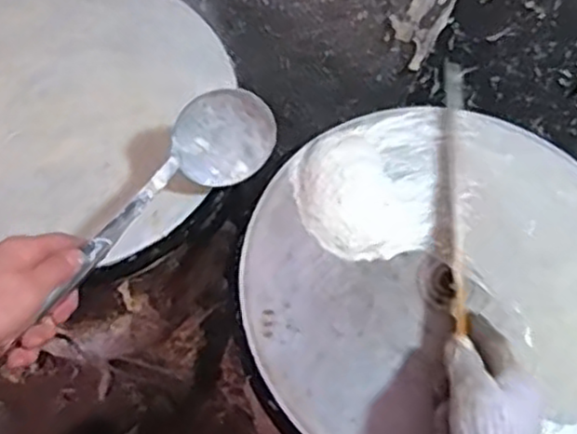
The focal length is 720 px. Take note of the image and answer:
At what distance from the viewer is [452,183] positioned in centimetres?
73.5

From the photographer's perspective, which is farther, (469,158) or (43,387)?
(43,387)

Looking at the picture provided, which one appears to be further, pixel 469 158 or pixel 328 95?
pixel 328 95

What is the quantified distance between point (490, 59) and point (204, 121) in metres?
0.407

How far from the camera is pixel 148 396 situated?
1.516m

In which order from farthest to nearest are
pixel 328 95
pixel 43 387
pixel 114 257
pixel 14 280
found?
1. pixel 43 387
2. pixel 328 95
3. pixel 114 257
4. pixel 14 280

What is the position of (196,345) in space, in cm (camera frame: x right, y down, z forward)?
(-14.0, 19.4, 107.4)

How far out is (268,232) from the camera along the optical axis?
2.320ft

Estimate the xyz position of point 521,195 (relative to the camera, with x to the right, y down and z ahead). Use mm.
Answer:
(228, -22, 741)

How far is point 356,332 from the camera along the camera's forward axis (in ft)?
2.182

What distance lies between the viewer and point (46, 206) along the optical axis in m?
0.693

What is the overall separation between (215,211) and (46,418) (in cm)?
97.3

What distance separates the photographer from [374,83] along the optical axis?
94.2 centimetres

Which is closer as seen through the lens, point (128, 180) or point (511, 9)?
point (128, 180)

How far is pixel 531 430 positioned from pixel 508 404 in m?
0.027

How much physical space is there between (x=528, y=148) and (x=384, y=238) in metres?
0.191

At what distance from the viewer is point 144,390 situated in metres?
1.518

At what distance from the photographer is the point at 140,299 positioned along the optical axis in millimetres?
839

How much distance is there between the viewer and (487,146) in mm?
759

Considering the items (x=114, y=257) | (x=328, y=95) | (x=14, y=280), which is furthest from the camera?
(x=328, y=95)

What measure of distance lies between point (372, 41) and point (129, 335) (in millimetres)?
496

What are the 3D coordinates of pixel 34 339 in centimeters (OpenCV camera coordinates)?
(-18.5, 8.9, 50.6)

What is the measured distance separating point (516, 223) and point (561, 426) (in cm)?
18.9
